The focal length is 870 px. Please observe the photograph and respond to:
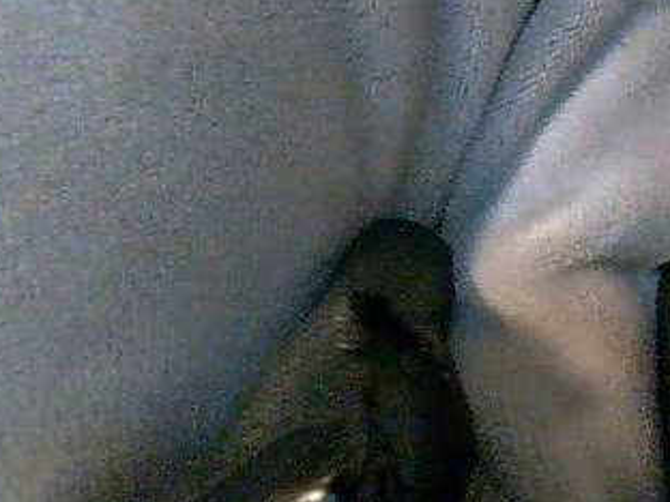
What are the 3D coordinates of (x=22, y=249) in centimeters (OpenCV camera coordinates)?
(-2.4, 0.0, 7.2)

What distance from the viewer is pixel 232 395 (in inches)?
3.38

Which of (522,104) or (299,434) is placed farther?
(522,104)

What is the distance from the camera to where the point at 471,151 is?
0.302 feet

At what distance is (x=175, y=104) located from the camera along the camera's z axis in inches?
2.89

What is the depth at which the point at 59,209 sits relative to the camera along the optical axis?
72 mm

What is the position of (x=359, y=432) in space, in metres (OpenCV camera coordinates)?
(0.002, 0.013, 0.066)

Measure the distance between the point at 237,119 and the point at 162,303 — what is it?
0.056ft

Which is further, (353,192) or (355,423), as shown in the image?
(353,192)

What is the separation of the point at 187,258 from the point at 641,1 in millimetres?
52

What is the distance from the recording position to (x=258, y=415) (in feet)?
0.229

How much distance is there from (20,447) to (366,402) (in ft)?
0.091

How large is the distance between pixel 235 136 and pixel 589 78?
0.037 meters

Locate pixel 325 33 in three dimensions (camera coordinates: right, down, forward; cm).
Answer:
(-0.1, -2.0, 7.9)

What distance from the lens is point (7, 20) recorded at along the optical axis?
0.070 m

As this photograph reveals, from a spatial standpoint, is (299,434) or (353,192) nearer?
(299,434)

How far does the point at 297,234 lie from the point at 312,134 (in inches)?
0.40

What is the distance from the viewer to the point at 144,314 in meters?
0.078

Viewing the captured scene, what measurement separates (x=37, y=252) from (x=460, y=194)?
43 mm

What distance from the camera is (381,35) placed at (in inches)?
3.21

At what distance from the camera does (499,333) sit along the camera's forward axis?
0.084m
